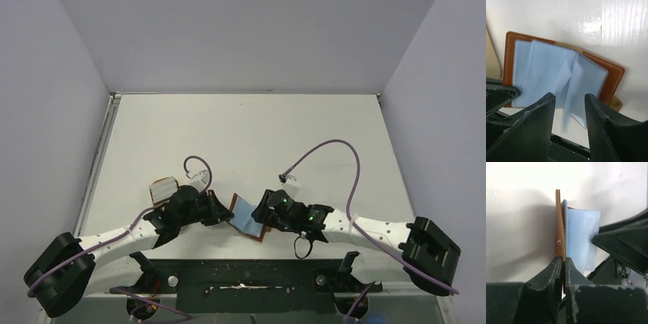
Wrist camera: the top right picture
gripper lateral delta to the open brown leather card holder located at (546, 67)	30 millimeters to the left
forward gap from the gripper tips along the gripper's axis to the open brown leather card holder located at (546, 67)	36 millimeters
